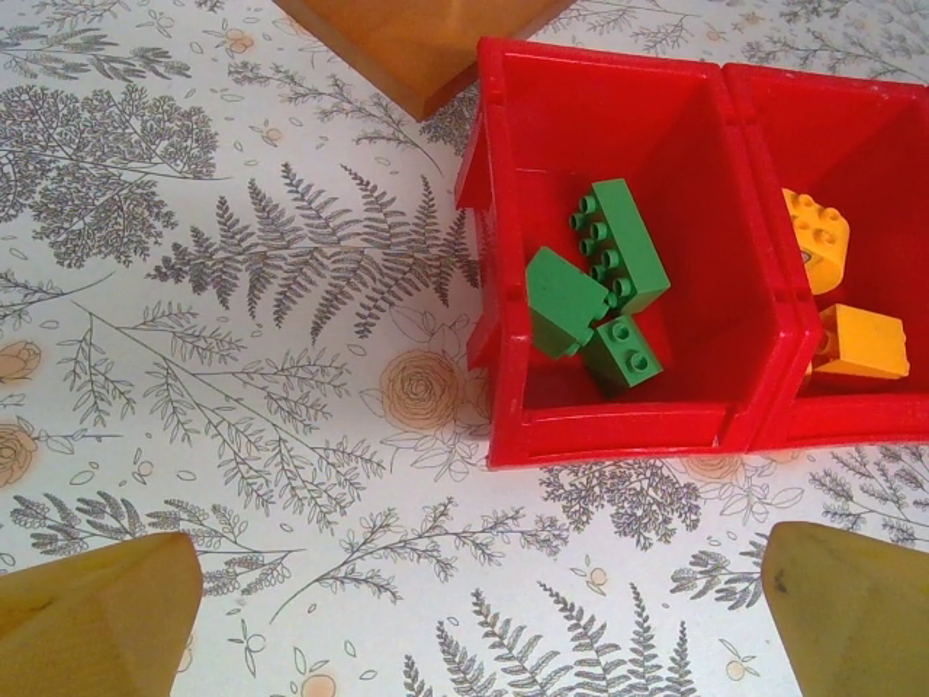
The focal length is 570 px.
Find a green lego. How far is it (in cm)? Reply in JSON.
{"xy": [617, 246], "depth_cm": 27.7}
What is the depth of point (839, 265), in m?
0.292
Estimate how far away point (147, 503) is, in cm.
23.1
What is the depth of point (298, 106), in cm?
31.0
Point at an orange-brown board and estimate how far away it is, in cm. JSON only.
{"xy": [414, 47], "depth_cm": 31.9}
